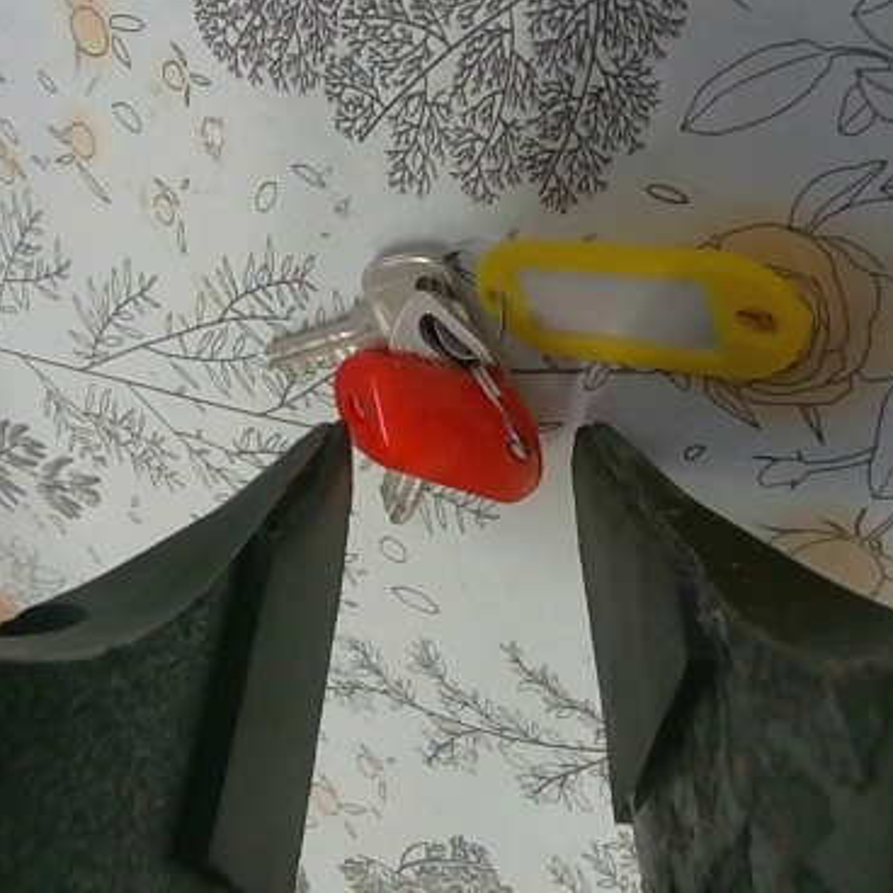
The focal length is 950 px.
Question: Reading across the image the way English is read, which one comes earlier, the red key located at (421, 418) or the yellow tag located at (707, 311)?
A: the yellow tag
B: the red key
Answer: B

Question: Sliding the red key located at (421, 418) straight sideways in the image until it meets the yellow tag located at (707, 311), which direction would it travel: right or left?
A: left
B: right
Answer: B

